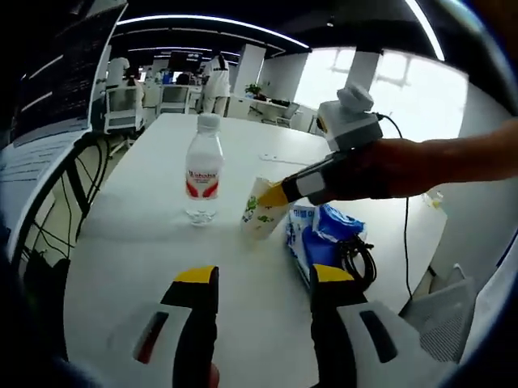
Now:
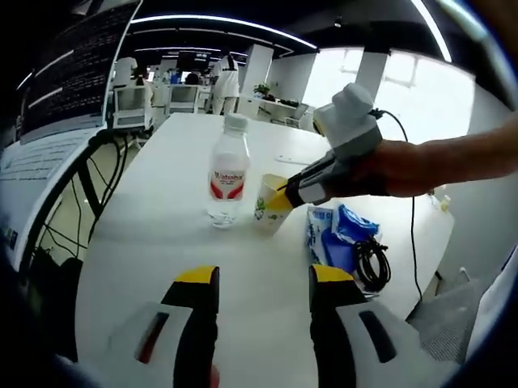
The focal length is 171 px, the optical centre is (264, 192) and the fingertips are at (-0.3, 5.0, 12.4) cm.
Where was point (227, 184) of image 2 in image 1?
[201, 183]
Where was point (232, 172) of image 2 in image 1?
[205, 171]
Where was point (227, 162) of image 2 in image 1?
[201, 161]
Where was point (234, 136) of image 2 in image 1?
[207, 135]
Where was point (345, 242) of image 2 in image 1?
[327, 240]
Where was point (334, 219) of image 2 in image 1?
[315, 217]
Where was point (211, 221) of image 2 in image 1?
[189, 219]
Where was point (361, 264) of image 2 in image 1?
[344, 263]
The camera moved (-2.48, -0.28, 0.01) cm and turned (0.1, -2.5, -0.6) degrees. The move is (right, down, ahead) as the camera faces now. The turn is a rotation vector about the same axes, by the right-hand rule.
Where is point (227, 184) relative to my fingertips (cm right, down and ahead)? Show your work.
Match in image 1: (201, 183)
Lens distortion: too large to triangulate
Depth ≈ 22.1 cm
Right of the camera = (x - centre x) × depth / focal length = (227 - 264) × 22.1 / 171 = -4.8 cm
Down from the camera = (y - centre y) × depth / focal length = (184 - 192) × 22.1 / 171 = -1.0 cm
Offset = (right, down, depth) - fingertips = (-4.8, -1.0, 22.1) - (-0.3, 5.0, 12.4) = (-4.5, -6.0, 9.7) cm
Between the fingers? no
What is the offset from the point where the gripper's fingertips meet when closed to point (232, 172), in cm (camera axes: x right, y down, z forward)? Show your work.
Match in image 1: (205, 171)
Lens distortion: too large to triangulate
Depth ≈ 21.4 cm
Right of the camera = (x - centre x) × depth / focal length = (232 - 264) × 21.4 / 171 = -4.0 cm
Down from the camera = (y - centre y) × depth / focal length = (172 - 192) × 21.4 / 171 = -2.5 cm
Offset = (right, down, depth) - fingertips = (-4.0, -2.5, 21.4) - (-0.3, 5.0, 12.4) = (-3.7, -7.5, 9.0) cm
Between the fingers? no
